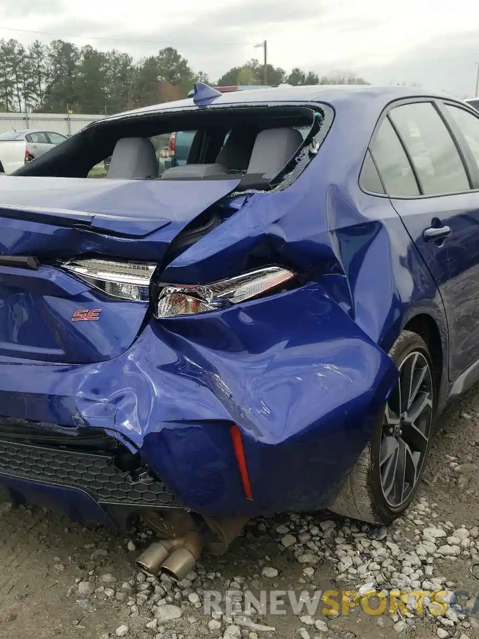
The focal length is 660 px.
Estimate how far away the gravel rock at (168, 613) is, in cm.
208.0
